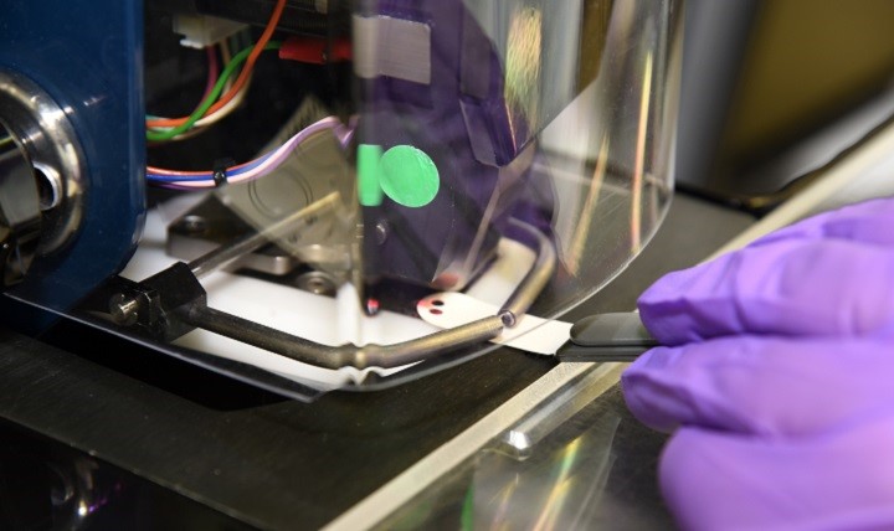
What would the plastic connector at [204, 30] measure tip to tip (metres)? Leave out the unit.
0.025
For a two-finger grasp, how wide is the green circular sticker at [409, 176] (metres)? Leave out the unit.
0.019
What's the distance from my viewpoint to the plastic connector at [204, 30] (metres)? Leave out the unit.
0.575
